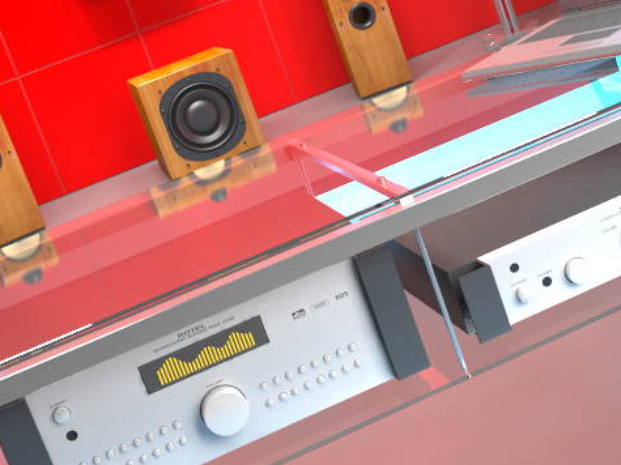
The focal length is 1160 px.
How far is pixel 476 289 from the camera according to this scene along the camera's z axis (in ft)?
4.06

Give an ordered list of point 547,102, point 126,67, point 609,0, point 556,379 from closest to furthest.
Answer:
point 547,102
point 609,0
point 556,379
point 126,67

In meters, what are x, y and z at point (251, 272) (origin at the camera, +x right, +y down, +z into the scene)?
(-0.06, 0.04, 1.14)

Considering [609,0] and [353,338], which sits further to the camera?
[609,0]

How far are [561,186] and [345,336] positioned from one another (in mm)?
361

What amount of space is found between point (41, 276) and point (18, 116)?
10.6 feet

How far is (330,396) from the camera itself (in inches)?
48.4

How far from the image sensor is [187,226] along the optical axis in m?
1.35

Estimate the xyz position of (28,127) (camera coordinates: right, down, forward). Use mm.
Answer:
(-1100, -409, 4478)

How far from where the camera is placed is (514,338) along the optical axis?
4.17 ft

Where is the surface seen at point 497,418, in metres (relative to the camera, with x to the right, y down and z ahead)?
(0.34, 0.34, 2.17)

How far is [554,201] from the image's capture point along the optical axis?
1359mm

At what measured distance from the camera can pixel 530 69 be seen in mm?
1474

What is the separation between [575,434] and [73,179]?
2941mm

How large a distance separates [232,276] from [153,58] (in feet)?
11.5

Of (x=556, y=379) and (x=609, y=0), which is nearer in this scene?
(x=609, y=0)

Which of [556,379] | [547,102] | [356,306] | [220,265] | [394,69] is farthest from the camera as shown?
[394,69]

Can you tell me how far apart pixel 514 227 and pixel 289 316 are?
0.29m

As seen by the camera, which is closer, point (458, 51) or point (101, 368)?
point (101, 368)

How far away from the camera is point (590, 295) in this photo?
1.31 metres

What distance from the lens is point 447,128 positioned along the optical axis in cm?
136

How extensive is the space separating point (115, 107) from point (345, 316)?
347 cm

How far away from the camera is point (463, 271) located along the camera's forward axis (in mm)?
1264
